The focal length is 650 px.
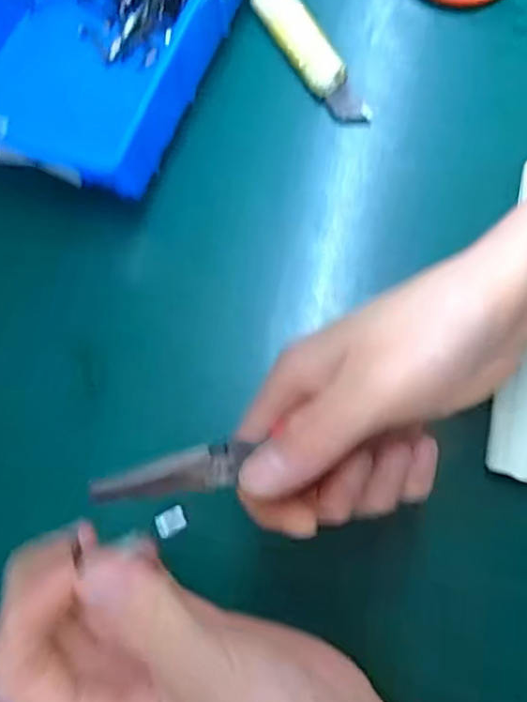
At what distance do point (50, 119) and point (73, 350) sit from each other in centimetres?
12.3

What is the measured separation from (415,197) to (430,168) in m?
0.020

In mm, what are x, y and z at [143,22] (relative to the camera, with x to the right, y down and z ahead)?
(-73, -198, 369)

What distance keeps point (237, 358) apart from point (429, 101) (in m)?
0.186

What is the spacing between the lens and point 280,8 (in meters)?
0.362

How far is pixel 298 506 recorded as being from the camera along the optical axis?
247mm

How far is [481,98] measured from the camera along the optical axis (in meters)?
0.359

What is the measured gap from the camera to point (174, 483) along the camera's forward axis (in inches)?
9.70

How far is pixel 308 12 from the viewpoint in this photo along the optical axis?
14.25 inches

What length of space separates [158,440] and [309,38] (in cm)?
24.1

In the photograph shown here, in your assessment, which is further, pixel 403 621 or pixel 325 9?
pixel 325 9

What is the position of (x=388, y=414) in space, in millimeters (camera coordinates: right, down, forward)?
(44, 20, 229)

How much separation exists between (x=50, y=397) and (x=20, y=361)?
26mm

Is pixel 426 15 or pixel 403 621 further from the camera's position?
pixel 426 15

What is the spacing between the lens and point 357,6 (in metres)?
0.365

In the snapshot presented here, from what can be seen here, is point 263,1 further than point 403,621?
Yes

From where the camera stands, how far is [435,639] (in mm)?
328

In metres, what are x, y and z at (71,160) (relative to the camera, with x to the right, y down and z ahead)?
(-0.097, -0.097, 0.324)

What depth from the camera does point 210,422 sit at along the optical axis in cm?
35.9

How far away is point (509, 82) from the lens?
1.175ft

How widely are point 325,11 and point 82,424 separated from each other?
10.78 inches
